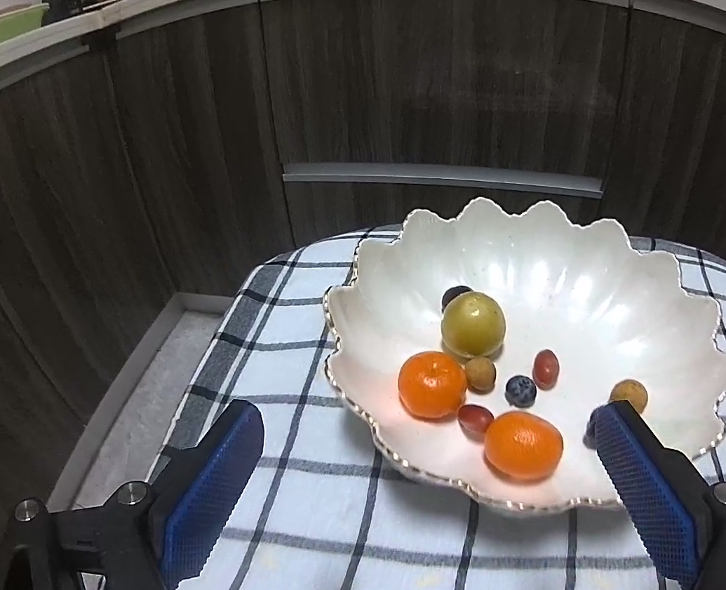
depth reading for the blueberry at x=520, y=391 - 268 millimetres
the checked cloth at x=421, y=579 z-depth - 199 millimetres
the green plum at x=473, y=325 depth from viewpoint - 290 millimetres
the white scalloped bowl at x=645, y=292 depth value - 298 millimetres
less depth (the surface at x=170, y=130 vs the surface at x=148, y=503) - the surface at x=148, y=503
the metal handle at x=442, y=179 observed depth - 712 millimetres
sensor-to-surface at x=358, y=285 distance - 310 millimetres
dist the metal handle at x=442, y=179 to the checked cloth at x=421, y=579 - 633 millimetres
